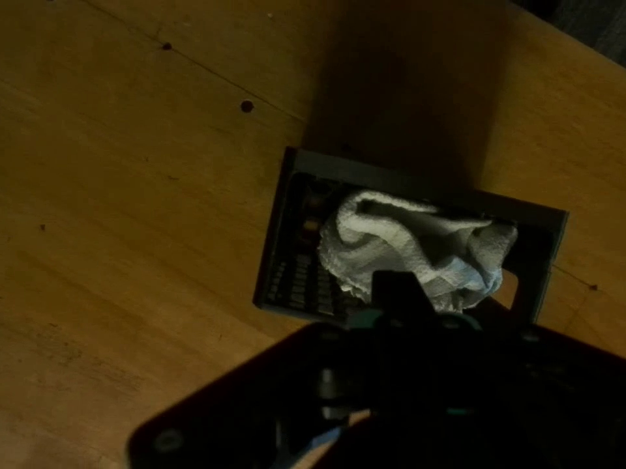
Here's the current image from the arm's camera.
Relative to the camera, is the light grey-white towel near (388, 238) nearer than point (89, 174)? yes
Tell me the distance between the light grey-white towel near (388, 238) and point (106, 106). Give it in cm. Best guess: 23.5 centimetres.
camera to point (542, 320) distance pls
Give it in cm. The depth is 36.4 centimetres.
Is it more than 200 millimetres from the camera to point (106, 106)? yes
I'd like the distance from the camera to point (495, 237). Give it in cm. Estimated at 25.2 centimetres.
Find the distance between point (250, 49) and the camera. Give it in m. Roughly 0.343 metres.
